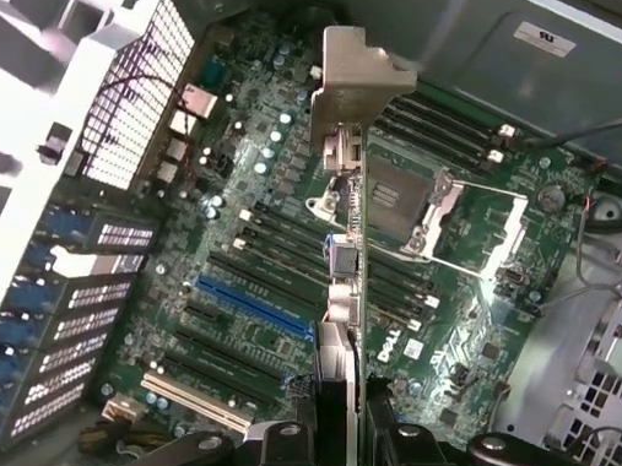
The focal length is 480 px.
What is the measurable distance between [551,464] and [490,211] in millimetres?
289

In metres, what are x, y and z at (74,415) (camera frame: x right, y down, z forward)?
(-0.169, 0.130, 0.338)

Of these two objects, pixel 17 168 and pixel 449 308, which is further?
pixel 17 168

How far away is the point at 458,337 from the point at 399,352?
0.149 ft

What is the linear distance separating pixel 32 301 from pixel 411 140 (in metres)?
0.268

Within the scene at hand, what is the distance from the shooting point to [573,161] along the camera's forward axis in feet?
1.188

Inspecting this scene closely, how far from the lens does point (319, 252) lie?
0.359m

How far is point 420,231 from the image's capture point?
1.180 ft

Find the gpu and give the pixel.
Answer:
(342, 261)

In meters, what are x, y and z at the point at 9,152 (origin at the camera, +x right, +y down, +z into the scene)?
(-0.239, -0.064, 0.382)

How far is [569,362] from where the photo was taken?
0.371 metres

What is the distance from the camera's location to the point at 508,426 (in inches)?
14.48

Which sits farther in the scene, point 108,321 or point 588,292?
point 588,292

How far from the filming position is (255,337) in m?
0.360

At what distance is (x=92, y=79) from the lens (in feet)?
0.719

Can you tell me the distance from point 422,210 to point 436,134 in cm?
5.8

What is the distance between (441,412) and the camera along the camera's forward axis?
35.5 cm

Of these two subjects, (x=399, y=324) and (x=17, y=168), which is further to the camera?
(x=17, y=168)
